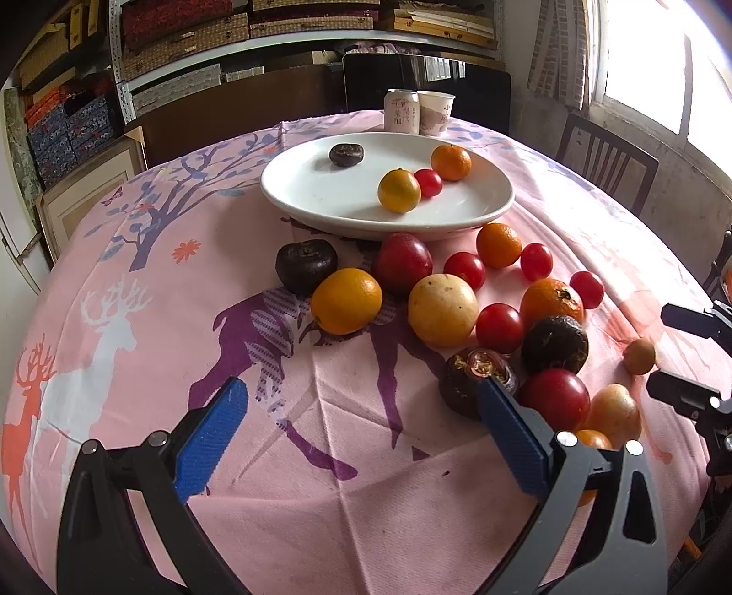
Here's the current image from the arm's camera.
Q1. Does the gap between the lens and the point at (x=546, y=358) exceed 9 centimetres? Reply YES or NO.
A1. YES

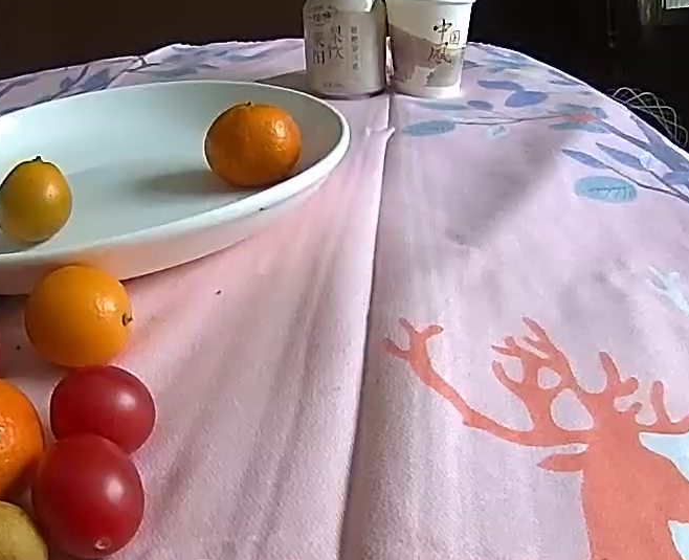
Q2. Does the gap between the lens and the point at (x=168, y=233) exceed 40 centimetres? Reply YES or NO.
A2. NO

